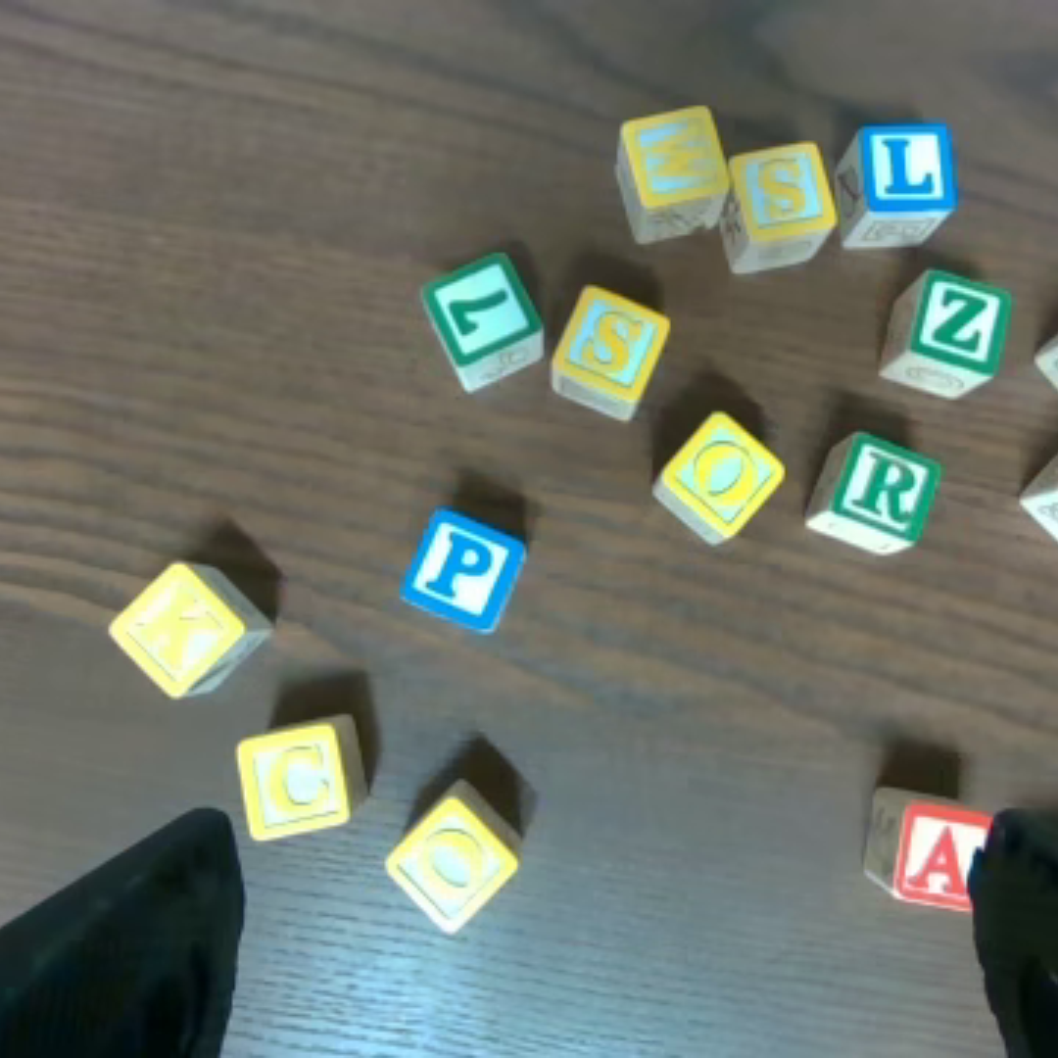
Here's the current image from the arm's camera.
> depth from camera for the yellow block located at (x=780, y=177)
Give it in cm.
Approximately 31.0 cm.
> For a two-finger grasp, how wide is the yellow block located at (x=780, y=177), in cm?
Approximately 3.0 cm.
